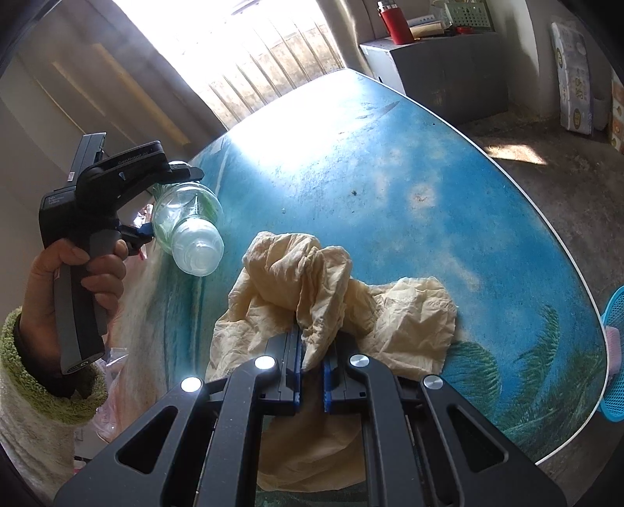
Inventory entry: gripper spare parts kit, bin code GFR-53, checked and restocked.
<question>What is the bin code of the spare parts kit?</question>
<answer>GFR-53</answer>
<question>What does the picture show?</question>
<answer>A robotic gripper holds a crumpled tan cloth over a blue table while a hand holding another gripper device grasps a clear bottle at the left.</answer>
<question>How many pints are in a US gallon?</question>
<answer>There are 8 pints in a US gallon.</answer>
<question>Check whether the distance from the camera to the crumpled tan paper at (312, 281) is below 0.2 m. Format: JSON</question>
<answer>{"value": true}</answer>
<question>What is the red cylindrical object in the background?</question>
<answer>It looks like a bottle or thermos.</answer>
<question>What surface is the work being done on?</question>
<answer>It is being done on a blue tabletop with a green leafy print.</answer>
